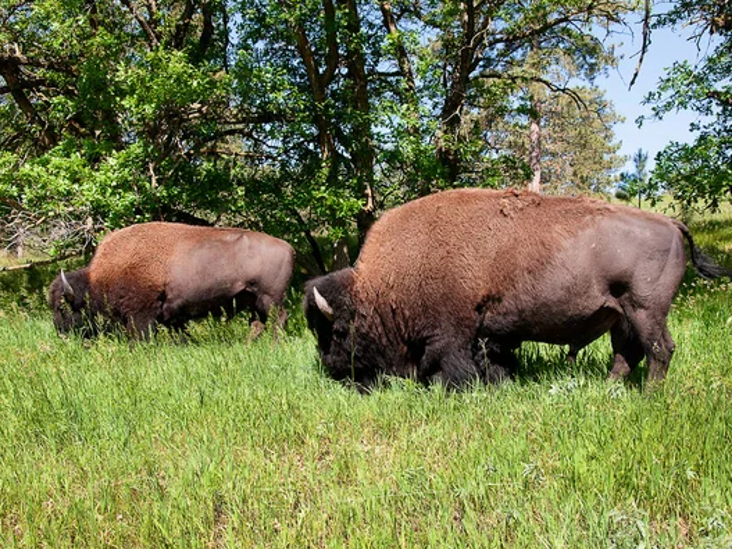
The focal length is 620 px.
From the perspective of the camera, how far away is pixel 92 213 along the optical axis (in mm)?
9519

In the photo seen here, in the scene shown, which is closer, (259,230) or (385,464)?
(385,464)

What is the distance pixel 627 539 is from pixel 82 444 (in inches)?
139

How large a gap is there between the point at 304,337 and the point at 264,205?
314 cm

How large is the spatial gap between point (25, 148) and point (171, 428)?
959cm

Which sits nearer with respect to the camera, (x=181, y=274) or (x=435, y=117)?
(x=181, y=274)

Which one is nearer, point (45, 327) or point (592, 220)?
point (592, 220)

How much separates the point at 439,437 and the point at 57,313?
251 inches

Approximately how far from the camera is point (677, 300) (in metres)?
8.25

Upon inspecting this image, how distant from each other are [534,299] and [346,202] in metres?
4.97

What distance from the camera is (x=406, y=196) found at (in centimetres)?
1075

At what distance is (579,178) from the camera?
128 feet

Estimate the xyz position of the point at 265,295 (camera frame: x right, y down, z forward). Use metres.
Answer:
(-1.37, 0.28, 8.54)

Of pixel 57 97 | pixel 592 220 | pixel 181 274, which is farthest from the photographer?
pixel 57 97

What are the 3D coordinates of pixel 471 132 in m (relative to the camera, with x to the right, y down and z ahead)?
(1.79, -2.40, 10.55)

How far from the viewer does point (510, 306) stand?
5330mm

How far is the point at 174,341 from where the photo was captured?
8.23m

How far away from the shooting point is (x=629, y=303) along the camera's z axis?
16.5 ft

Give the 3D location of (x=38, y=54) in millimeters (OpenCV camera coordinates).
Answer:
(-5701, -3818, 10909)

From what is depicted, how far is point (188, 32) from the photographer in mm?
12197

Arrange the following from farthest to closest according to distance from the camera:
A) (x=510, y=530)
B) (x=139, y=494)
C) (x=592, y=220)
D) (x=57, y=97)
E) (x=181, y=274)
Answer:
(x=57, y=97) → (x=181, y=274) → (x=592, y=220) → (x=139, y=494) → (x=510, y=530)

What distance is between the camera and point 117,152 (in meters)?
10.2

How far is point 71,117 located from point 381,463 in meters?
9.64
